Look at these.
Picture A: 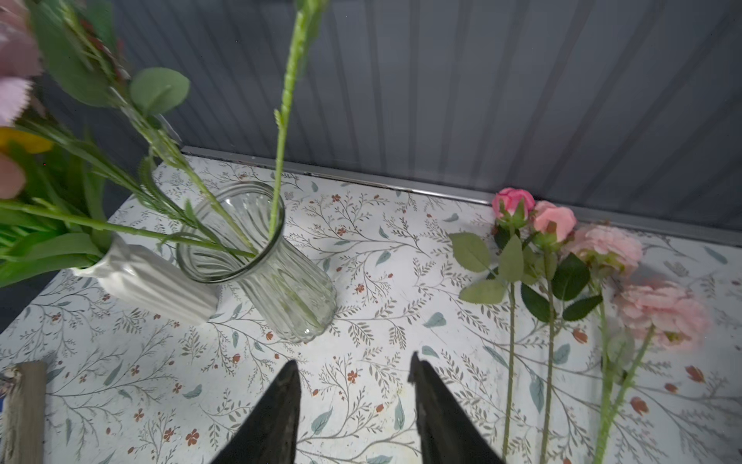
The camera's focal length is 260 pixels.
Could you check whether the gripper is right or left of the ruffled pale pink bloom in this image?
left

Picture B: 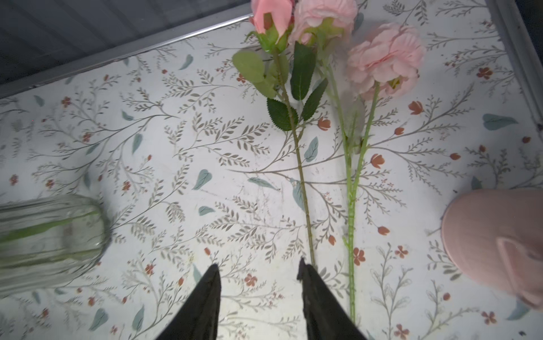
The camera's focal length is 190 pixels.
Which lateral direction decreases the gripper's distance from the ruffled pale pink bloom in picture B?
right

